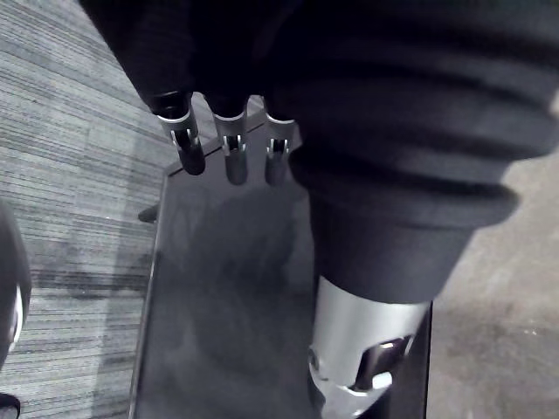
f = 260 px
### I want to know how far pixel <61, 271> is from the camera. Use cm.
Approximately 51.7 centimetres.

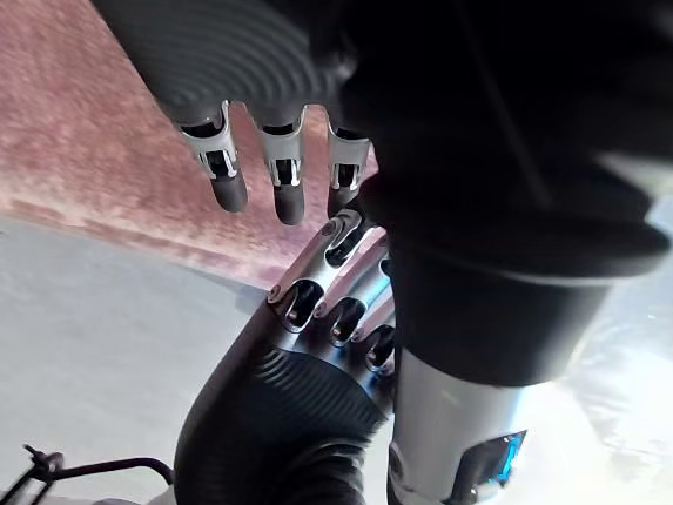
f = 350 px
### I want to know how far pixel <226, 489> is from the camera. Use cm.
Approximately 9.7 centimetres.

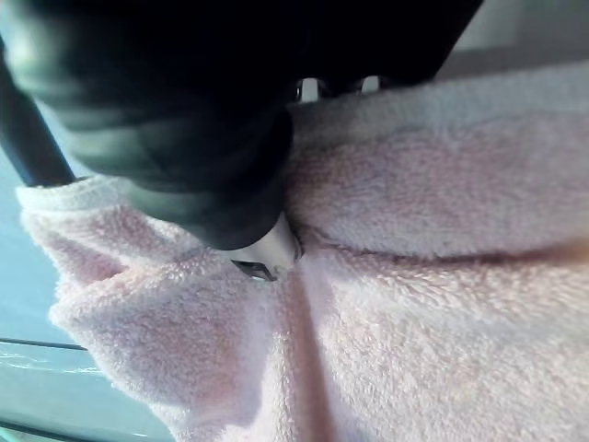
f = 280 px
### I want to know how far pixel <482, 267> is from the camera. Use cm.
Approximately 9.0 centimetres.

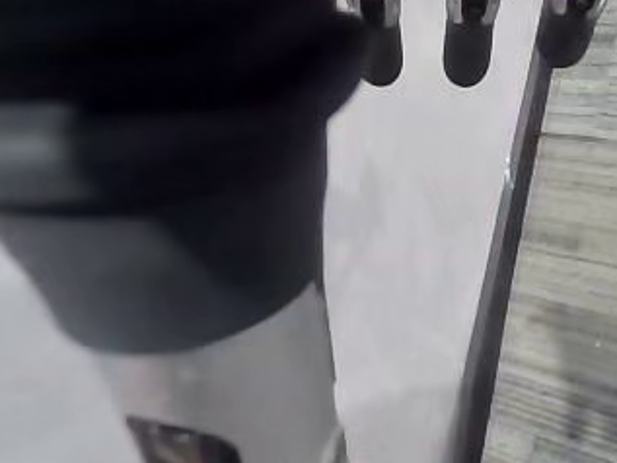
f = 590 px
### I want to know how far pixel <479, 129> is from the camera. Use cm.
Approximately 52.5 centimetres.

